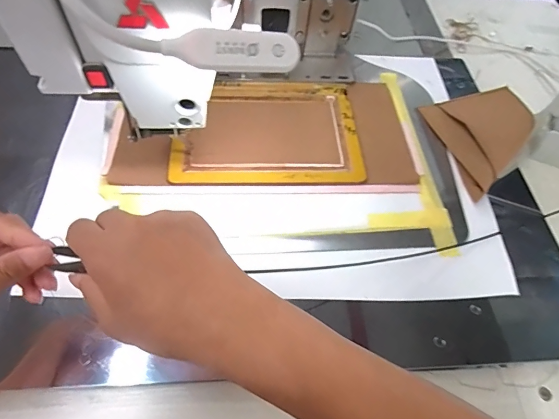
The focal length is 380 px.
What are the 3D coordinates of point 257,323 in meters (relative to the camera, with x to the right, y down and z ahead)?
(-0.012, 0.064, 0.214)

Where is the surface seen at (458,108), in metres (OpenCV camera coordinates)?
(0.248, -0.140, 0.529)

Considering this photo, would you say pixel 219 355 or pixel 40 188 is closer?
pixel 219 355

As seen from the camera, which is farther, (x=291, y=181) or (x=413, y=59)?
(x=413, y=59)

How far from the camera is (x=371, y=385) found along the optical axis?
0.21 m

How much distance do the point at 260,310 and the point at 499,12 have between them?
2.656ft

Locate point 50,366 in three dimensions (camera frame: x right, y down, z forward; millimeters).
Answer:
(-233, 160, 388)

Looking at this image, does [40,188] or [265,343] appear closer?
[265,343]

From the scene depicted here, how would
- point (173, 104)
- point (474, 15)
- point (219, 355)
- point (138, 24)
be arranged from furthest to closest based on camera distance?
point (474, 15)
point (173, 104)
point (138, 24)
point (219, 355)

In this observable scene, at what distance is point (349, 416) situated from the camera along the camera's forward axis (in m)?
0.20

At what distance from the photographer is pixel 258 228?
0.41 metres

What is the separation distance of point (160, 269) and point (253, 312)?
0.192 ft

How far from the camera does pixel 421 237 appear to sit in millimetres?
416

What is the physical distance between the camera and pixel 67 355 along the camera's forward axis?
395 millimetres

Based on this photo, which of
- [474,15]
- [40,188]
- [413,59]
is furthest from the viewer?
[474,15]

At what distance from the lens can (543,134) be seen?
1.680 feet

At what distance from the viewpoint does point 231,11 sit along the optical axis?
1.027 feet

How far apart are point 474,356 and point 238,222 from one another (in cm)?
26.4

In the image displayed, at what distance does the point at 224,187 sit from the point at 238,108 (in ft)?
0.41

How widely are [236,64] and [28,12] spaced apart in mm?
154

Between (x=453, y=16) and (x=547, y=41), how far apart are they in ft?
0.57

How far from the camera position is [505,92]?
53.9cm

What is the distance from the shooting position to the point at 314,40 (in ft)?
1.77
